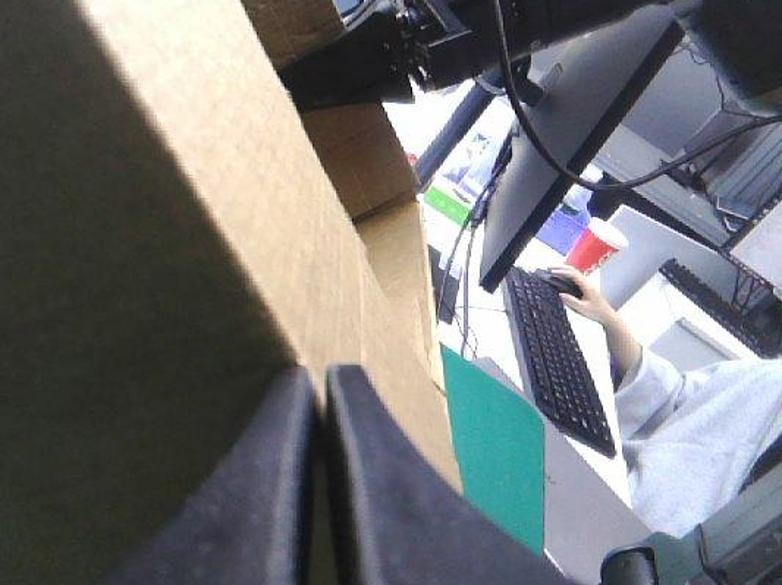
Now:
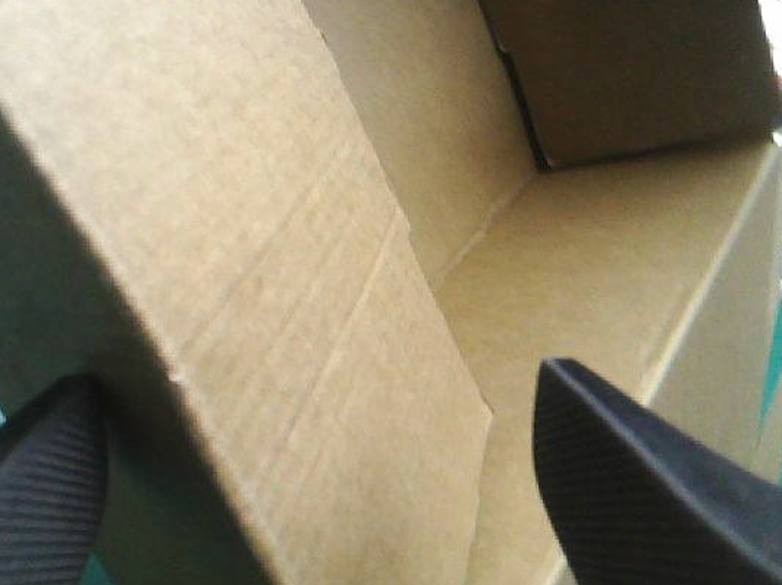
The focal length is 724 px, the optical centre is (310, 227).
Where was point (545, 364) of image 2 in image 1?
on the gripper
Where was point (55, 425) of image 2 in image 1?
on the gripper
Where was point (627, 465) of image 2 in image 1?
on the gripper
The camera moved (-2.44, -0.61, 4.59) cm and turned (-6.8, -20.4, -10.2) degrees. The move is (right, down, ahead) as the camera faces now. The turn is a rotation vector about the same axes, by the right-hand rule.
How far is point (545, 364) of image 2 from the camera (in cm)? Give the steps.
Same point in image 1: it moves with the camera, so can't triangulate
Depth ≈ 11.4 cm
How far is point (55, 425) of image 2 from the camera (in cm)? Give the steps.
Same point in image 1: it moves with the camera, so can't triangulate
Depth ≈ 9.9 cm
